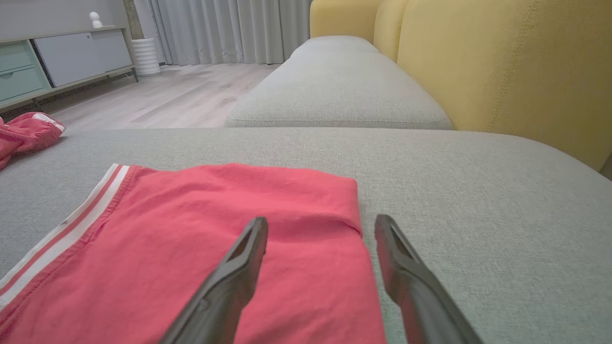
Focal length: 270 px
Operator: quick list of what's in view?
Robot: Red garments, grey and yellow sofa, cabinet, curtain, white pot, small white figurine, gripper fingers.
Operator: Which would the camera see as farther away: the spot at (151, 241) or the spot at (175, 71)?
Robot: spot at (175, 71)
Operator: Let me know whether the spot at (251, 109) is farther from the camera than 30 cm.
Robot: yes
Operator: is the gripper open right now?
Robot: Yes, the jaws are apart.
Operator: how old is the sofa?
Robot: Can't tell its age from a photo.
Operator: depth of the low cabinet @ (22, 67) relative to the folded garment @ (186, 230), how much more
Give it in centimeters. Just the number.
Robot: 162.8
